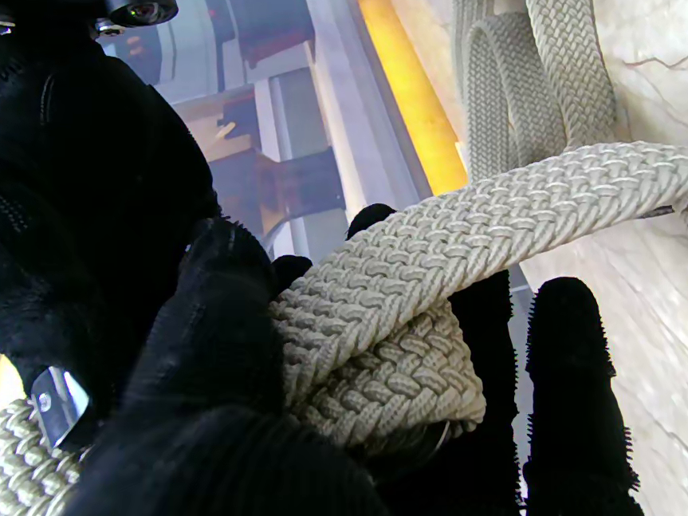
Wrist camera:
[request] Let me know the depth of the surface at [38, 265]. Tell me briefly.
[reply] Looking through the camera, the surface at [38, 265] is about 4.4 inches away.
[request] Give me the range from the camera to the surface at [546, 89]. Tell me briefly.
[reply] The z-distance from the camera to the surface at [546, 89] is 10.7 inches.
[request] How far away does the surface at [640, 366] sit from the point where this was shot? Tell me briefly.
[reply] Looking through the camera, the surface at [640, 366] is about 11.0 inches away.
